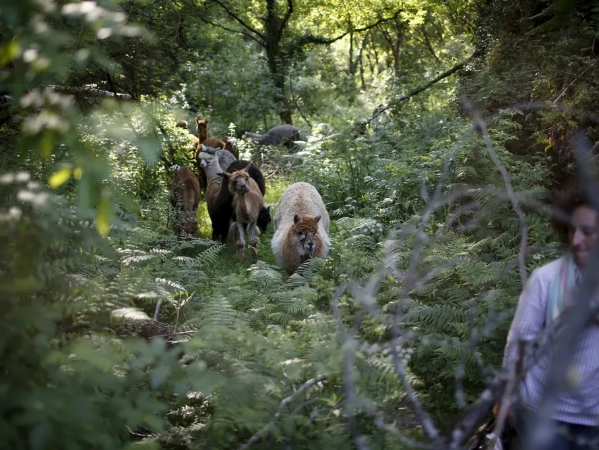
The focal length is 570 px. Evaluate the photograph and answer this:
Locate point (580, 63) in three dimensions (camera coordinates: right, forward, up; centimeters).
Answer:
(420, 864, 241)

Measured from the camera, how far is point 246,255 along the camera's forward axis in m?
11.1

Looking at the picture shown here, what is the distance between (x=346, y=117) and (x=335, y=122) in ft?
1.31

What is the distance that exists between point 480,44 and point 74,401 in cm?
1303

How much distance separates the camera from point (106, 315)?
435 centimetres

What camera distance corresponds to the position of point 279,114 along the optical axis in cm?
2287

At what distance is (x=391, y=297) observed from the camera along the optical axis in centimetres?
681

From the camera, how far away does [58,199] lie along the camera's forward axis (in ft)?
11.6

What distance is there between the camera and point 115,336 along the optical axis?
4.43m

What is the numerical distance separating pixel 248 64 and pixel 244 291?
1709cm

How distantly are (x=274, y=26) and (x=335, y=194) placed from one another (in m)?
11.4

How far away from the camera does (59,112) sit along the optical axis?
2.54m

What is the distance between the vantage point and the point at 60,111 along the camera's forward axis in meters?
2.48

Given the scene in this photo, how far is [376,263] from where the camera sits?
7212 millimetres

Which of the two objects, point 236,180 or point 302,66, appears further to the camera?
point 302,66

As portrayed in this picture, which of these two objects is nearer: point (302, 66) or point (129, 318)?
point (129, 318)

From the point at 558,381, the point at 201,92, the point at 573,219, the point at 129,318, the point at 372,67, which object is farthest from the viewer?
the point at 372,67

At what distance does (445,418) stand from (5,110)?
481cm

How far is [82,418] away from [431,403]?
3821 mm

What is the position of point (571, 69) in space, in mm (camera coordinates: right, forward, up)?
(3995, 8495, 2281)

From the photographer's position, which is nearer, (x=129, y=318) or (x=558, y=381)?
(x=558, y=381)

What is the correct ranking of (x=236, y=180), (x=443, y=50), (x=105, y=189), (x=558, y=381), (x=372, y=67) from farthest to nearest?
(x=372, y=67) > (x=443, y=50) > (x=236, y=180) > (x=105, y=189) > (x=558, y=381)

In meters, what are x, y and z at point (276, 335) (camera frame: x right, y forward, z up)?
(-0.18, 4.56, -0.88)
